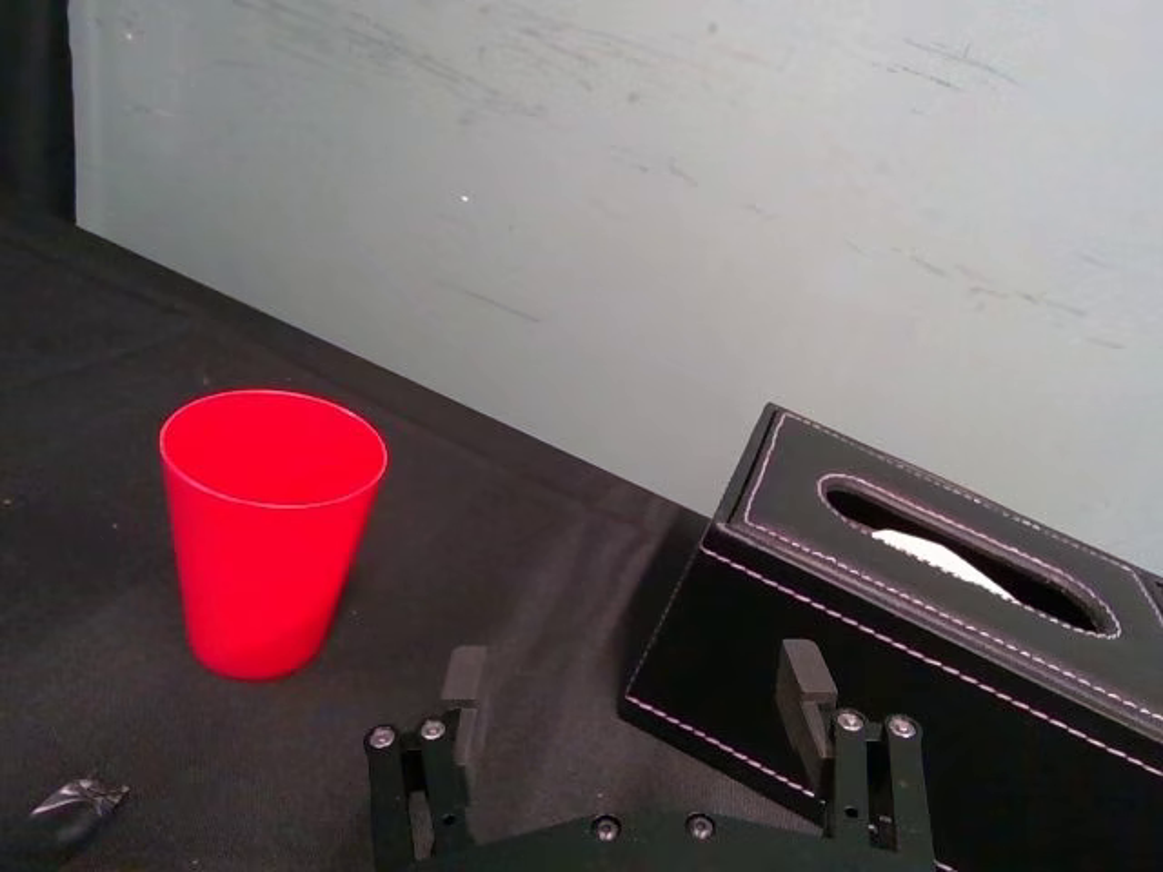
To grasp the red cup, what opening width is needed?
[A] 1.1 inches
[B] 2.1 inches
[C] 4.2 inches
[B]
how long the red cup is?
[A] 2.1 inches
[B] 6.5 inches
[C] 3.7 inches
[C]
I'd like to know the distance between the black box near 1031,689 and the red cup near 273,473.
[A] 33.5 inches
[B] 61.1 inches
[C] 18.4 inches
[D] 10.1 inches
[D]
